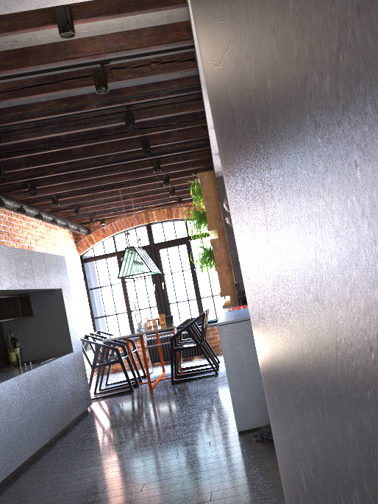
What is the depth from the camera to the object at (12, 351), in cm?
692.0
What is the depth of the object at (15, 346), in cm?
705.1
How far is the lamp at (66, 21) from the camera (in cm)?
335.6
